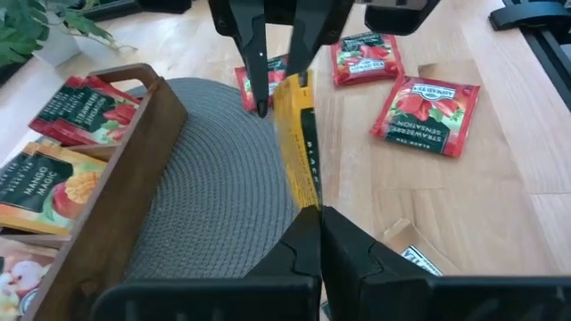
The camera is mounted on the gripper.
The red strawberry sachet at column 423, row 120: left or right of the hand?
right
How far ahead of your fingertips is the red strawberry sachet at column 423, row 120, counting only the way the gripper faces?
12.5cm
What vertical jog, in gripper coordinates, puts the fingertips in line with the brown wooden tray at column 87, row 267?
down by 7.6cm
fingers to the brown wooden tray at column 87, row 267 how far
17.4cm
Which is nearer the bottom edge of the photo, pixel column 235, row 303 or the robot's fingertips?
pixel column 235, row 303
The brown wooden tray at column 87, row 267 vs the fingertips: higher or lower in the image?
lower
